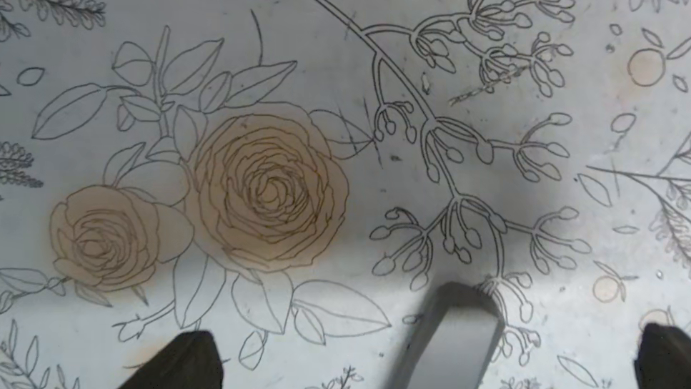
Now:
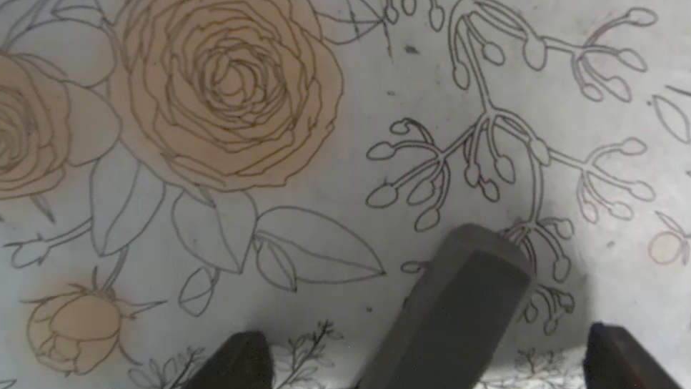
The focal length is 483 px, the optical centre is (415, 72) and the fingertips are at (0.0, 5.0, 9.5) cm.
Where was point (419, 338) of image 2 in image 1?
[420, 374]
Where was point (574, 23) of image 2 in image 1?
[512, 128]
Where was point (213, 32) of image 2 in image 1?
[255, 159]
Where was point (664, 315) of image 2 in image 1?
[614, 343]
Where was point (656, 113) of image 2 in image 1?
[582, 186]
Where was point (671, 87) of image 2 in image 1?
[590, 166]
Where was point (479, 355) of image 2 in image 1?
[470, 384]
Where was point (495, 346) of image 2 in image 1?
[482, 377]
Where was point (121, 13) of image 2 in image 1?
[192, 153]
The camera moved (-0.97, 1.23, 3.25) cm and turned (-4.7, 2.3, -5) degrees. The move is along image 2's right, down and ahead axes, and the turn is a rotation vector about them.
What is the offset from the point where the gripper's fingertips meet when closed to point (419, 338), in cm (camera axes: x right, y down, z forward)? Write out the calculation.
Same point in image 1: (420, 374)
Lens distortion: small
Without the rotation = (420, 374) rotated by (4.7, -2.3, 5) degrees = (377, 320)
Shift in x = 377 - 419 = -42 px
Pixels from centre = 377 - 415 = -38 px
Depth = (focal length * move right - pixels from centre * move ahead) / shift = (483 * (-0.97) - (-38) * 3.25) / (-42) = (-468.51 - (-123.5)) / (-42) = -345.01 / (-42) = 8.2 cm
Right of the camera ≈ 0.1 cm
Down from the camera ≈ 4.2 cm
Offset = (right, down, depth) - fingertips = (0.1, 4.2, 8.2) - (0.0, 5.0, 9.5) = (0.1, -0.8, -1.3) cm
Between the fingers? maybe
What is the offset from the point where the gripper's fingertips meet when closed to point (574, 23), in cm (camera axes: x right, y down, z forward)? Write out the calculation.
Same point in image 1: (512, 128)
Lens distortion: small
Without the rotation = (512, 128) rotated by (4.7, -2.3, 5) degrees = (488, 95)
Shift in x = 488 - 574 = -86 px
Pixels from centre = 488 - 415 = 73 px
Depth = (focal length * move right - pixels from centre * move ahead) / shift = (483 * (-0.97) - 73 * 3.25) / (-86) = (-468.51 - 237.25) / (-86) = -705.76 / (-86) = 8.2 cm
Right of the camera = (x - centre x) * depth / focal length = (574 - 415) * 8.2 / 483 = 2.7 cm
Down from the camera = (y - centre y) * depth / focal length = (23 - 72) * 8.2 / 483 = -0.8 cm
Offset = (right, down, depth) - fingertips = (2.7, -0.8, 8.2) - (0.0, 5.0, 9.5) = (2.7, -5.8, -1.3) cm
Between the fingers? no
